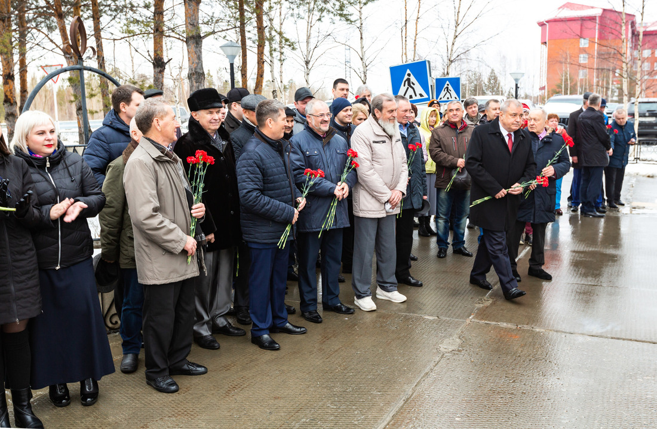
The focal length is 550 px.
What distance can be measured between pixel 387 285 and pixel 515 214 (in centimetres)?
167

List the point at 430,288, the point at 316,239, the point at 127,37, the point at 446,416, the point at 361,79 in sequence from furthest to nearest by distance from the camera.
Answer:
the point at 361,79
the point at 127,37
the point at 430,288
the point at 316,239
the point at 446,416

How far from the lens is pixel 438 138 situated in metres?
7.50

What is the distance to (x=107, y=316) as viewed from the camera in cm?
480

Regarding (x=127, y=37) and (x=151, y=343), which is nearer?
(x=151, y=343)

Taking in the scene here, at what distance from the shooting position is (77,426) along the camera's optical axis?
331 centimetres

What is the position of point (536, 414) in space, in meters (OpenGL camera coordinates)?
(1.28, -1.23, -3.40)

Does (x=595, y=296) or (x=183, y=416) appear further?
(x=595, y=296)

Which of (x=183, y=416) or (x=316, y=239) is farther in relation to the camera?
(x=316, y=239)

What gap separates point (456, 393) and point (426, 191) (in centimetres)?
448

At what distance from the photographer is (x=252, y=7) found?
13.5 m

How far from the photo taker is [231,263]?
15.8 feet

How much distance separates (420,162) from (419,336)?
7.90 ft

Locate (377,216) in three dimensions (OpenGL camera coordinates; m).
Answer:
(0.48, -0.02, -5.39)

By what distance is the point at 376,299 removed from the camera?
5.77 metres

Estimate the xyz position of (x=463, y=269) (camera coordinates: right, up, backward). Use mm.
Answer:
(1663, -675, -6824)

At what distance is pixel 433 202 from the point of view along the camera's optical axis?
27.3 feet

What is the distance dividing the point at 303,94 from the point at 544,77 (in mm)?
70565

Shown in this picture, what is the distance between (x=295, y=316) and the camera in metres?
5.29

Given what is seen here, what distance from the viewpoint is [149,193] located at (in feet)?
11.6

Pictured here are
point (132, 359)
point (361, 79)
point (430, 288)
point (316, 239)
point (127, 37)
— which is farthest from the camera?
point (361, 79)

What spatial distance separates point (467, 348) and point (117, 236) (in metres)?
2.83

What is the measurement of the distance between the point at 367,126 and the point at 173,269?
2.56 metres
